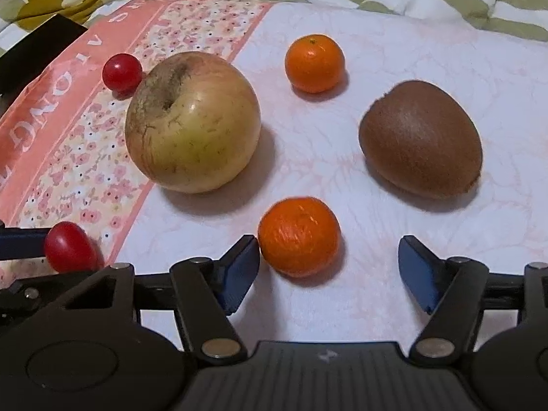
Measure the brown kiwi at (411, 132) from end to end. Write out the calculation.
Physical span ≈ 6.2 cm
Opposite edges: (373, 103), (475, 182)
Span in pixels = √((475 - 373)² + (182 - 103)²) = 129 px
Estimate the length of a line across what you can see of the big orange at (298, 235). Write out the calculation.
Physical span ≈ 3.4 cm
Opposite edges: (286, 198), (312, 274)
Span in pixels = √((312 - 286)² + (274 - 198)²) = 80 px
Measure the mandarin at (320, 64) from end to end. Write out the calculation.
Physical span ≈ 3.6 cm
Opposite edges: (284, 64), (344, 64)
Span in pixels = 344 - 284 = 60 px
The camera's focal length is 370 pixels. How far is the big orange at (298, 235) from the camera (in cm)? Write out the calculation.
Distance from the camera = focal length · physical span / span in pixels = 370 · 3.4 / 80 = 15.7 cm
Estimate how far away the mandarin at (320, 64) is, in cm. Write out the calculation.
Distance from the camera = focal length · physical span / span in pixels = 370 · 3.6 / 60 = 22.2 cm
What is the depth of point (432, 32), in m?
0.253
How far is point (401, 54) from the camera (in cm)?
24.1
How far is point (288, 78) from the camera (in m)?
0.220
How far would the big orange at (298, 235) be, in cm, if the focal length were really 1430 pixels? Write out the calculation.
Distance from the camera = focal length · physical span / span in pixels = 1430 · 3.4 / 80 = 60.8 cm
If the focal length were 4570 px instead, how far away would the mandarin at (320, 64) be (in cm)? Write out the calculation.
Distance from the camera = focal length · physical span / span in pixels = 4570 · 3.6 / 60 = 274.2 cm
